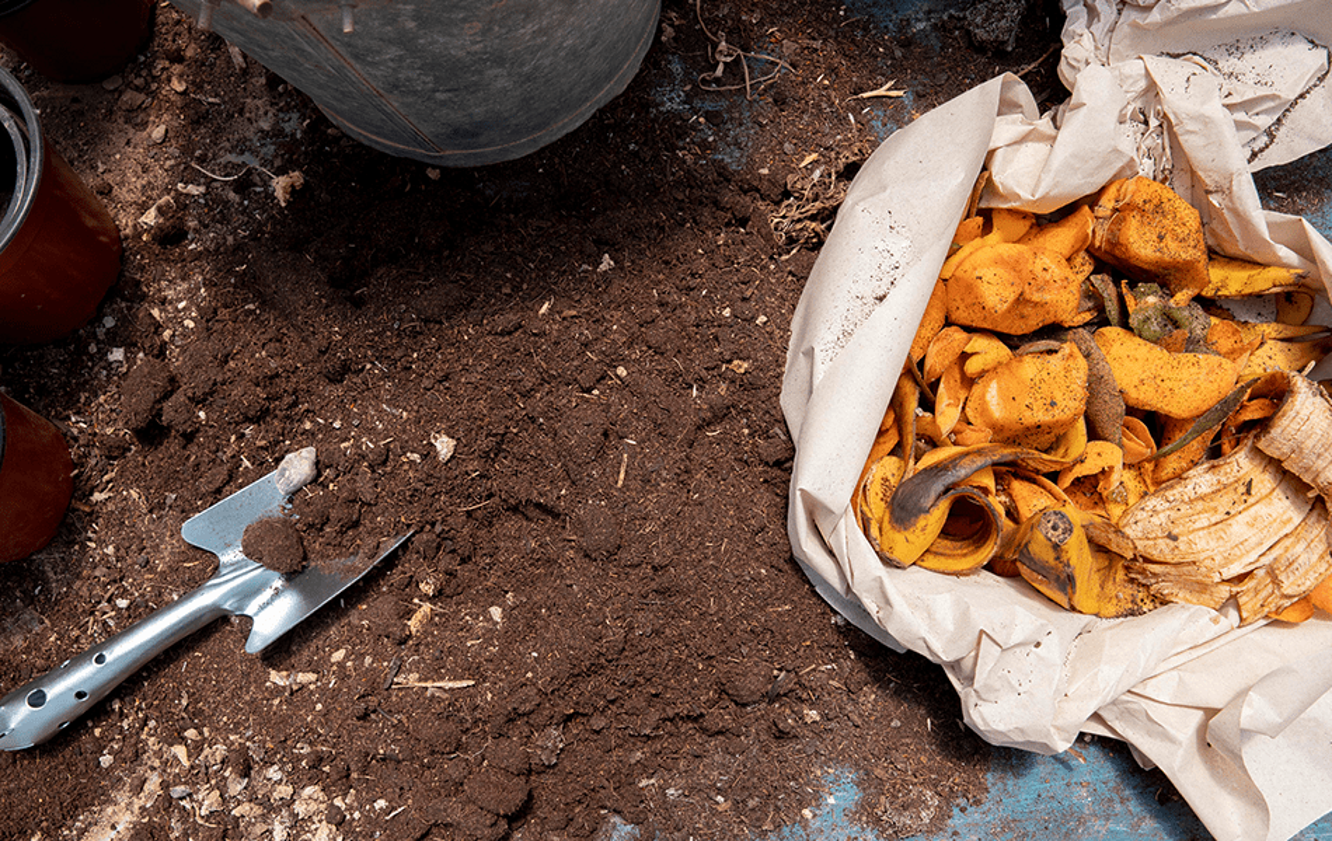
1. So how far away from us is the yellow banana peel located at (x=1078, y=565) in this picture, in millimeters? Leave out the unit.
474
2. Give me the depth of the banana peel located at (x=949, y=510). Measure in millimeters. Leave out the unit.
515
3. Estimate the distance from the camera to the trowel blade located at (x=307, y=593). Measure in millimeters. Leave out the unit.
488
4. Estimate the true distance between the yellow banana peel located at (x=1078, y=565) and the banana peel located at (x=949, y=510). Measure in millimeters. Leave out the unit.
72
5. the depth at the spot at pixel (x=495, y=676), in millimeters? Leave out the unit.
491
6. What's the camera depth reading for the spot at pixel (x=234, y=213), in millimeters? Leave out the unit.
521
